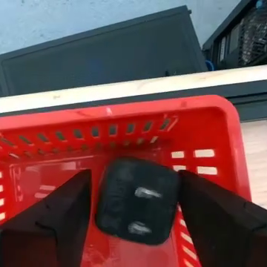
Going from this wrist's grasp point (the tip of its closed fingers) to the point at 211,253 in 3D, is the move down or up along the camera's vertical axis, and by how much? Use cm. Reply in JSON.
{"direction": "down", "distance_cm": 1.8}

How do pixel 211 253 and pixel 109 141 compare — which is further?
pixel 109 141

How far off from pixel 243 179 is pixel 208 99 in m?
0.029

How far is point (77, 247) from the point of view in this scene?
81 mm

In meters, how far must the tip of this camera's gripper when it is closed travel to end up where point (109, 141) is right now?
0.020

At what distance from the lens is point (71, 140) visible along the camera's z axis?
10.1 centimetres

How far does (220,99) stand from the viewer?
83mm

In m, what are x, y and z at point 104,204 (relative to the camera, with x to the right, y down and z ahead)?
(-0.011, 0.027, 0.090)

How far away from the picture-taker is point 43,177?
0.127m

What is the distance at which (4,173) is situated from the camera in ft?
0.395

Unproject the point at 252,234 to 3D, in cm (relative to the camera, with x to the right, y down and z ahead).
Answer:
(2.9, 2.5, 6.0)

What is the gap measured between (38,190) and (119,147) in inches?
1.99

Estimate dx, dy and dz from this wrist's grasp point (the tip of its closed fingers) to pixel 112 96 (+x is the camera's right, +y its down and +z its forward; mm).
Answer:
(-11, -40, 18)

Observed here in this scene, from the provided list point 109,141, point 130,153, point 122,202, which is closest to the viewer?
point 122,202

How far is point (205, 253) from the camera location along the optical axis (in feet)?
0.273

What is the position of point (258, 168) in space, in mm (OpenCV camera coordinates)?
(67, 19, 136)

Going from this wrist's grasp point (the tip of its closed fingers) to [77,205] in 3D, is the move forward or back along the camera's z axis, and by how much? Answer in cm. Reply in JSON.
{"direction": "back", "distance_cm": 3.2}

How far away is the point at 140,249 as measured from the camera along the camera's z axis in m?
0.128

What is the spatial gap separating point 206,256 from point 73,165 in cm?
7.8

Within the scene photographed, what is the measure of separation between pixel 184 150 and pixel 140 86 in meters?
0.040

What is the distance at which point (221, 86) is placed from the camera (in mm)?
129

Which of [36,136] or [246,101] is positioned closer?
[36,136]

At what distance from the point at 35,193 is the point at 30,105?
4.7 centimetres

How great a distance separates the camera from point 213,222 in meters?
0.078

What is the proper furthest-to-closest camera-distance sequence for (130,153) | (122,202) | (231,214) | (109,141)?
1. (130,153)
2. (109,141)
3. (122,202)
4. (231,214)
